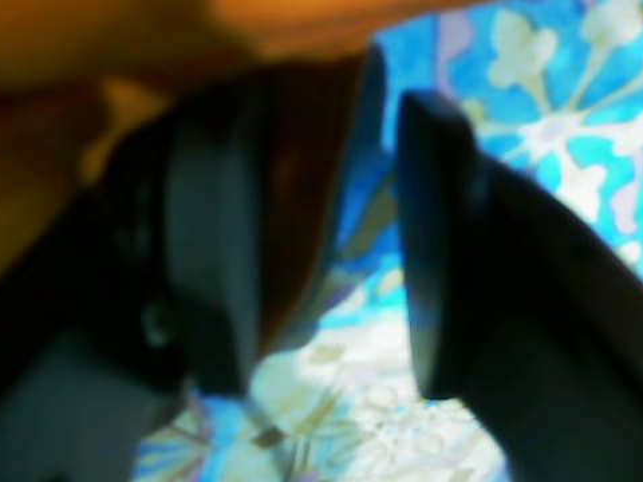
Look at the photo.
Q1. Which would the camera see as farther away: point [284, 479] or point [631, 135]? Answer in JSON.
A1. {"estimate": "point [284, 479]"}

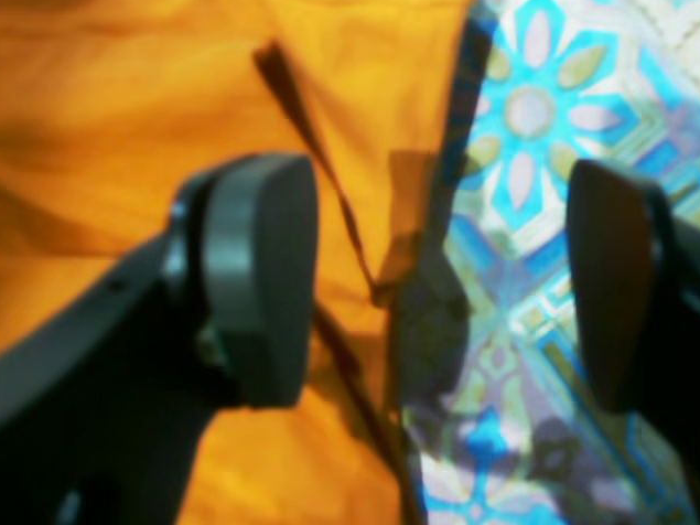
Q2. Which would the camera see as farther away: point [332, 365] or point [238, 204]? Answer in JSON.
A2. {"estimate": "point [332, 365]"}

